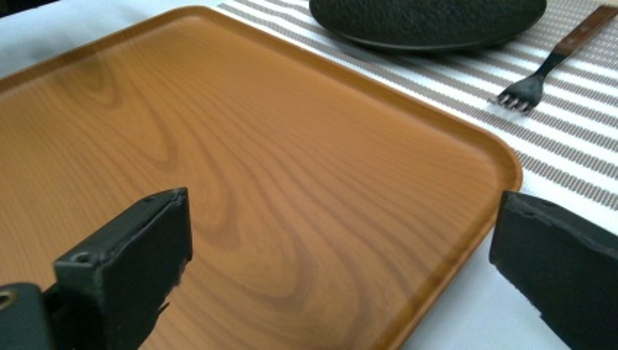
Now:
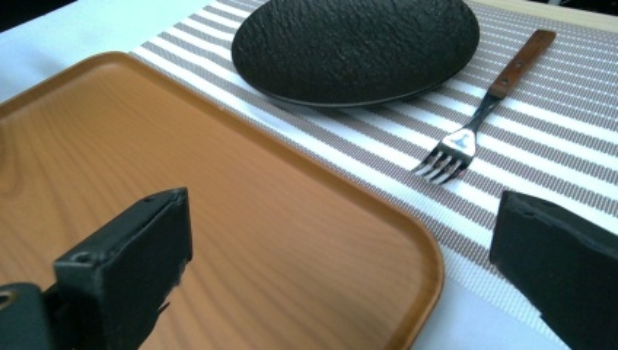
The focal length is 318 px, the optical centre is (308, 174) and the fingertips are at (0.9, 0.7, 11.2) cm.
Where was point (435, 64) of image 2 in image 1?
[501, 26]
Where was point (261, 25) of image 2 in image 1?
out of view
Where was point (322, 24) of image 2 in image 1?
out of view
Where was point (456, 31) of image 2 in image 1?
[524, 1]
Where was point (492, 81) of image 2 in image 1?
[555, 46]
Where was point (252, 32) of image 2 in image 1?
out of view
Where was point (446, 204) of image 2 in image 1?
[515, 134]
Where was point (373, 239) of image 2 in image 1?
[448, 155]
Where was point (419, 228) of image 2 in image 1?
[494, 141]
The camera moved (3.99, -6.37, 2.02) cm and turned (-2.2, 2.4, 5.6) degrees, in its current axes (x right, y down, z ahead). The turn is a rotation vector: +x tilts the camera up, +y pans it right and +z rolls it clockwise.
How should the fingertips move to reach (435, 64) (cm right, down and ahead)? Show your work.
Same point in image 1: (501, 26)
Lens distortion: small
Without the rotation = (501, 26) rotated by (2.2, -2.4, -5.6) degrees = (471, -3)
Parallax in y = -3 − 64 = -67 px
Pixels from centre = -3 − 174 = -177 px
Depth = (focal length × move down − pixels from centre × move ahead) / parallax = (318 × (-6.37) − (-177) × 2.02) / (-67) = (-2025.66 − (-357.54)) / (-67) = -1668.12 / (-67) = 24.9 cm
Right of the camera = (x − centre x) × depth / focal length = (435 − 308) × 24.9 / 318 = 9.9 cm
Down from the camera = (y − centre y) × depth / focal length = (64 − 174) × 24.9 / 318 = -8.6 cm
From the fingertips = (right, down, depth) − fingertips = (9.9, -8.6, 24.9) − (0.9, 0.7, 11.2) = (9.0, -9.3, 13.7) cm
Is that point where the fingertips would close? no
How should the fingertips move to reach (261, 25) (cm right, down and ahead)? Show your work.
Same point in image 1: out of view, so can't triangulate
Depth ≈ 30.8 cm
Right of the camera = (x − centre x) × depth / focal length = (261 − 308) × 30.8 / 318 = -4.6 cm
Down from the camera = (y − centre y) × depth / focal length = (25 − 174) × 30.8 / 318 = -14.4 cm
From the fingertips = (right, down, depth) − fingertips = (-4.6, -14.4, 30.8) − (0.9, 0.7, 11.2) = (-5.5, -15.1, 19.6) cm
Is that point where the fingertips would close? no
